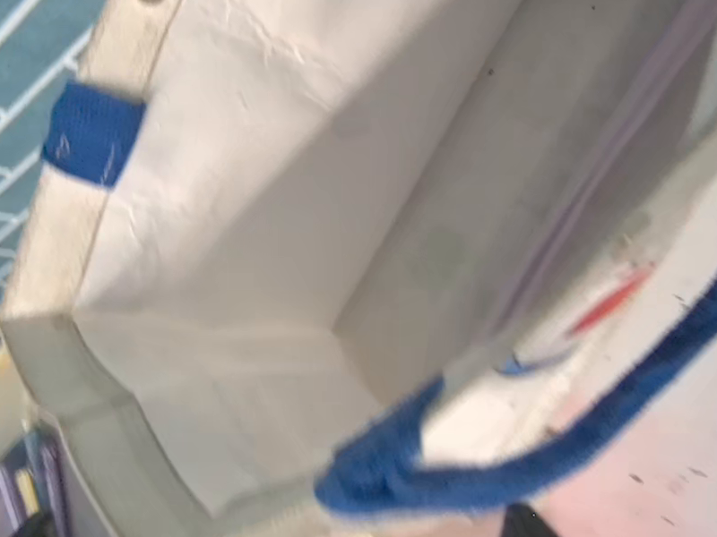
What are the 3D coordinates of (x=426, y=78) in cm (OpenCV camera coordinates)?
(3.8, -10.6, 35.7)

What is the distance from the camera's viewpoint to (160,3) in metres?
0.24

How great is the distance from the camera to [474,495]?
166 millimetres

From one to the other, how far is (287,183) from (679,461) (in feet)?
0.76

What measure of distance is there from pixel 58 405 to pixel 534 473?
160 mm

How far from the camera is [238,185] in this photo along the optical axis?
0.30 meters

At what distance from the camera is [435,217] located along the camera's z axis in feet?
1.28

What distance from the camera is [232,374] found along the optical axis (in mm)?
285

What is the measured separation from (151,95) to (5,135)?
19.3 cm

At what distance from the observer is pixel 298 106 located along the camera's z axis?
1.031ft

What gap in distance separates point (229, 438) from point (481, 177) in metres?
0.22

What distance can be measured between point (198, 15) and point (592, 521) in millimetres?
310

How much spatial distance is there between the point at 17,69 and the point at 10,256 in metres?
0.26

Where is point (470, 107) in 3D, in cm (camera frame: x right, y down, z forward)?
(6.8, -9.5, 38.5)

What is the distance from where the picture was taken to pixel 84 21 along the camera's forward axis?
31.3cm

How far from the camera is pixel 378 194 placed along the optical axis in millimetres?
382

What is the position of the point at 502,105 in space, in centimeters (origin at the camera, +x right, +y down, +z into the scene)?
(8.4, -9.4, 37.5)

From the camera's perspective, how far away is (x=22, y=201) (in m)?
0.46
